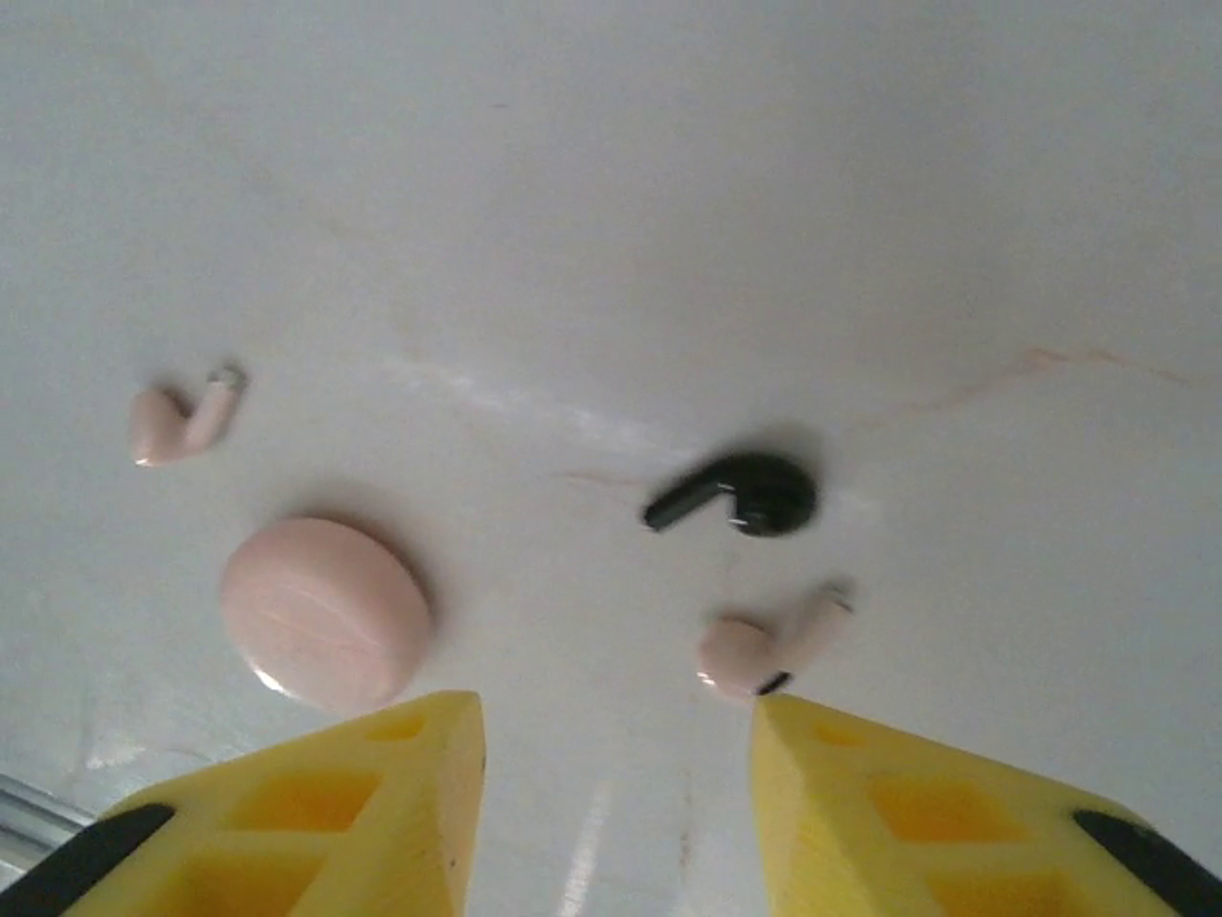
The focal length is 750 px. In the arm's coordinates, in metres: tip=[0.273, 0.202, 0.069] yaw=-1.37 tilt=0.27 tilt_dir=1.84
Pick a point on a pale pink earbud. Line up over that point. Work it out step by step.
Pale pink earbud: at (167, 438)
Where the gripper would land: (692, 511)
Error right in the image ≈ -0.116 m
Error up in the image ≈ 0.001 m
Image right, in the arm's axes = (cos(yaw), sin(yaw)) = (cos(-1.37), sin(-1.37)) = (0.199, -0.980)
Image up, in the arm's axes = (-sin(yaw), cos(yaw)) = (0.980, 0.199)
Move = error right * image right + error up * image up = -0.116 * (0.199, -0.980) + 0.001 * (0.980, 0.199) = (-0.022, 0.114) m
Goal = tip + move = (0.273, 0.202) + (-0.022, 0.114) = (0.251, 0.316) m
Distance to move = sqrt((-0.022)^2 + 0.114^2) = 0.116 m
Lined up before the move (within 0.02 m)? 0.116 >= 0.02, so no
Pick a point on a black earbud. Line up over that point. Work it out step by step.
Black earbud: at (774, 491)
Where the gripper would land: (692, 511)
Error right in the image ≈ 0.015 m
Error up in the image ≈ 0.007 m
Image right, in the arm's axes = (cos(yaw), sin(yaw)) = (cos(-1.37), sin(-1.37)) = (0.199, -0.980)
Image up, in the arm's axes = (-sin(yaw), cos(yaw)) = (0.980, 0.199)
Move = error right * image right + error up * image up = 0.015 * (0.199, -0.980) + 0.007 * (0.980, 0.199) = (0.010, -0.013) m
Goal = tip + move = (0.273, 0.202) + (0.010, -0.013) = (0.283, 0.189) m
Distance to move = sqrt(0.010^2 + (-0.013)^2) = 0.016 m
Lined up before the move (within 0.02 m)? 0.016 < 0.02, so yes
